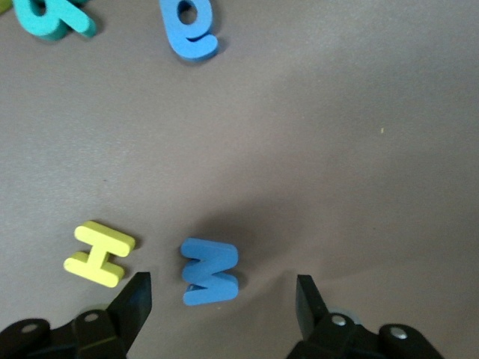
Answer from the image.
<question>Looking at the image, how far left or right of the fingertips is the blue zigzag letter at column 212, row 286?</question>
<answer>left by 0.6 cm</answer>
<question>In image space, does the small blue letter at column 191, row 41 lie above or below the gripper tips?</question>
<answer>above</answer>
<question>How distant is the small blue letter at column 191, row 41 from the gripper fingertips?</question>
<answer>13.4 cm</answer>
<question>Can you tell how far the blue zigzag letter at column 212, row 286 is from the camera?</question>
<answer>16.4 cm</answer>
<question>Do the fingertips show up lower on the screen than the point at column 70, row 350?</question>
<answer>no</answer>
